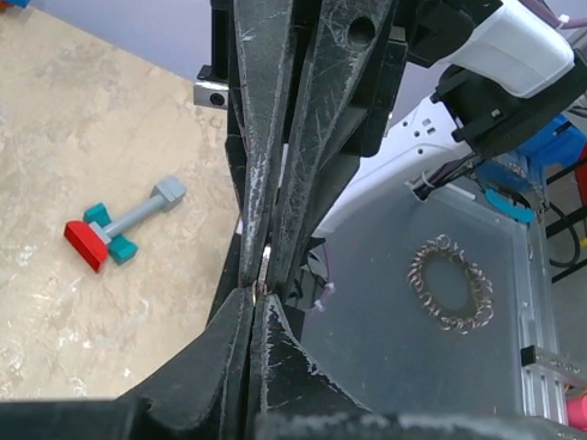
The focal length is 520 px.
Which is farther from the spot the photo was taken from, the spot at pixel (144, 358) or the spot at pixel (584, 191)? Reply in plain English.

Of the two, the spot at pixel (144, 358) and the spot at pixel (584, 191), the farther is the spot at pixel (584, 191).

What's the depth to the spot at pixel (519, 103)? Reply in plain English.

The camera's distance to the spot at pixel (519, 103) comes out to 47.6 cm.

What distance separates the spot at pixel (389, 224) from the spot at pixel (519, 103)? Reply in plain English.

A straight line from the spot at pixel (389, 224) to the spot at pixel (519, 103) would be 39.5 cm long.

From where this photo was taken, how far away is the spot at pixel (526, 403)? Reply in plain English.

The depth of the spot at pixel (526, 403) is 79.8 cm.

Find the distance between the spot at pixel (582, 239) and the camera. Reply in plain English.

Seen from the camera, the spot at pixel (582, 239) lies at a depth of 227.8 cm.

What is the depth value of the spot at pixel (389, 224)? Reply in plain English.

From the viewpoint of this photo, the spot at pixel (389, 224) is 85.1 cm away.

What distance separates the spot at pixel (447, 184) from the camera? Reply in plain English.

Seen from the camera, the spot at pixel (447, 184) lies at a depth of 96.6 cm.

